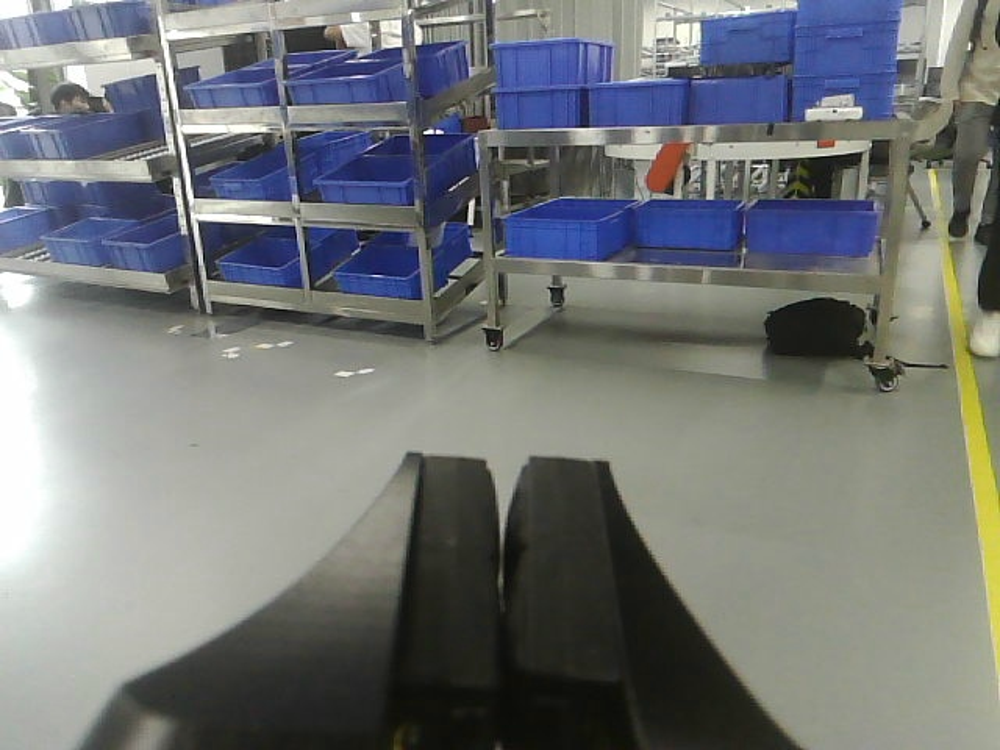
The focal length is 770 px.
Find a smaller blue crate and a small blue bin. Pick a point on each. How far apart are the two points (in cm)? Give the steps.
Smaller blue crate: pixel (564, 227), depth: about 281.6 cm
Small blue bin: pixel (547, 61), depth: about 264.9 cm
Gap across the image: about 54.4 cm
Depth gap = 281.6 - 264.9 = 16.7 cm
Total distance = sqrt(gap across the image^2 + depth gap^2) = sqrt(54.4^2 + 16.7^2) = 56.9 cm
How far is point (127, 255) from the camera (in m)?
3.600
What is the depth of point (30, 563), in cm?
171.5
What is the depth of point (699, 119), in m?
2.616
